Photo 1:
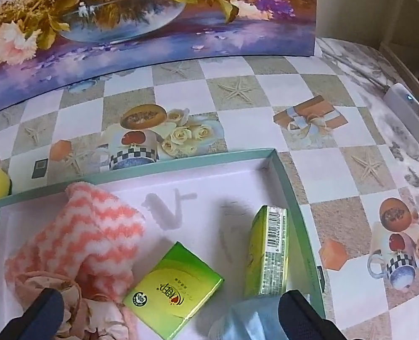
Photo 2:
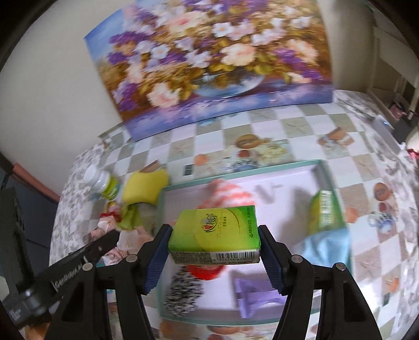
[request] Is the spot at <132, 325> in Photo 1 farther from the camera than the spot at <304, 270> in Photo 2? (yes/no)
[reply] yes
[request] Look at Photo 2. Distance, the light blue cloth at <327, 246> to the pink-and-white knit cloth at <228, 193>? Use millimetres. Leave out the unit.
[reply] 153
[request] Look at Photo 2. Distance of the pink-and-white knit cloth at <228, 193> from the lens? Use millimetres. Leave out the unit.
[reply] 218
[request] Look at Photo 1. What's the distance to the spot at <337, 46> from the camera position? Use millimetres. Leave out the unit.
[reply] 407
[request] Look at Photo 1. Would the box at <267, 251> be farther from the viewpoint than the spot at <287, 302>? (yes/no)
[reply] yes
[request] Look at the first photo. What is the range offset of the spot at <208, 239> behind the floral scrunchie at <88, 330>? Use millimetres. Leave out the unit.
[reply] 84
